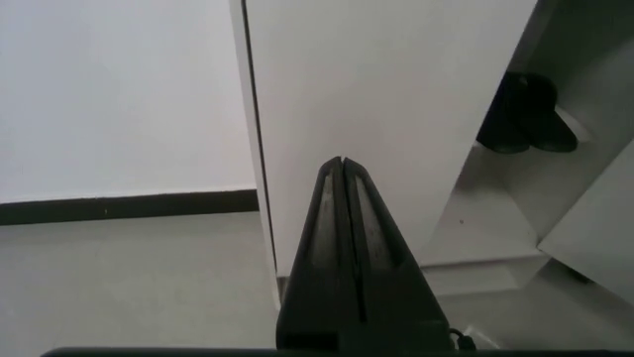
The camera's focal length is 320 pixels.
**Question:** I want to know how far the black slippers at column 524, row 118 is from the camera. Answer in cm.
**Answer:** 51.0 centimetres.

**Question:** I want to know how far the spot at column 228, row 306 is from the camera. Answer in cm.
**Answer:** 69.1 centimetres.

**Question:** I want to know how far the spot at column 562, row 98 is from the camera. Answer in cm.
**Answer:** 57.6 centimetres.

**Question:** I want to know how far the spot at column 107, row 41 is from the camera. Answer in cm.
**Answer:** 54.9 centimetres.

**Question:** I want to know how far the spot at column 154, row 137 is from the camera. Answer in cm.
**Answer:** 68.4 centimetres.

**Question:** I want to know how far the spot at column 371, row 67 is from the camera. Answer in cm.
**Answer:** 30.6 centimetres.

